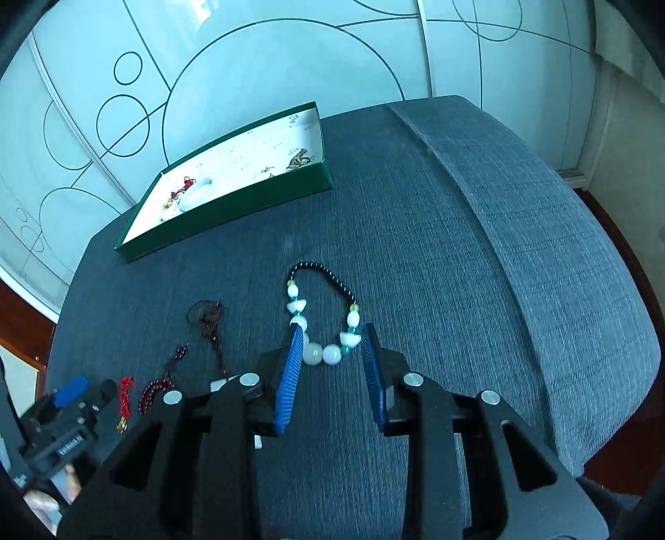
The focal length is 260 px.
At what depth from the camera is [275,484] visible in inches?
4.54

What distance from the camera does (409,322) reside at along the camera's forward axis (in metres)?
0.16

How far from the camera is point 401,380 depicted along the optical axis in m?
0.07

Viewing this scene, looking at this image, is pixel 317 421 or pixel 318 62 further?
pixel 318 62

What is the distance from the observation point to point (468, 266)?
170 mm

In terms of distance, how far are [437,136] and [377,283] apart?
0.738 feet

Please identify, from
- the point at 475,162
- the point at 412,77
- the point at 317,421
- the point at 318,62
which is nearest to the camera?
the point at 317,421

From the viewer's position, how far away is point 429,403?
6.4 centimetres

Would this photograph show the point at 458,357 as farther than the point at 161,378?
No

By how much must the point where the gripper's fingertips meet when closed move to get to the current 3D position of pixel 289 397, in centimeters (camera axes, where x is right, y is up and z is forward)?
(-1.6, -0.7, -5.1)

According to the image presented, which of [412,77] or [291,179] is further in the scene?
[412,77]

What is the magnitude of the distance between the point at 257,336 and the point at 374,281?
9.6 cm

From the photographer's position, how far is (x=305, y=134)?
35.1 centimetres

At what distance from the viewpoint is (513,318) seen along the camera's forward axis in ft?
0.45

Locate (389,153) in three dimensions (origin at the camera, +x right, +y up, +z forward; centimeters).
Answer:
(6.7, 13.3, 27.2)

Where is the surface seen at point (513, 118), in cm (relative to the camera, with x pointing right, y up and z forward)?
(46.0, 38.1, 44.4)

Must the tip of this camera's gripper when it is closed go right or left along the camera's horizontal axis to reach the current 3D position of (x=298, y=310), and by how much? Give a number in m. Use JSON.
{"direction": "left", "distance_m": 0.026}

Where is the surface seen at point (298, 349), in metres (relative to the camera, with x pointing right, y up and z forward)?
(-0.015, -0.035, 0.106)

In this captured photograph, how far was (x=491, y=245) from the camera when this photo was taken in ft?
0.57

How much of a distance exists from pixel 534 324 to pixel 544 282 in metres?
0.04

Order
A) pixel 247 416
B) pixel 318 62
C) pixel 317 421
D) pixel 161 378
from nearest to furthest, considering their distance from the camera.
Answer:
pixel 247 416 → pixel 317 421 → pixel 161 378 → pixel 318 62

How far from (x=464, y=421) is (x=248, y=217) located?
0.878 feet

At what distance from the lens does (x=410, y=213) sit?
0.695 feet

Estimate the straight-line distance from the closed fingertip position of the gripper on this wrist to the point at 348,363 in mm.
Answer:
35

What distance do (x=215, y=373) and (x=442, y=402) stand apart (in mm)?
168

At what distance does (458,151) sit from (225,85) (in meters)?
0.39

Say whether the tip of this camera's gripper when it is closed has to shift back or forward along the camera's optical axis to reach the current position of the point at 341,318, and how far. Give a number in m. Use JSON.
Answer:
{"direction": "forward", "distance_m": 0.044}
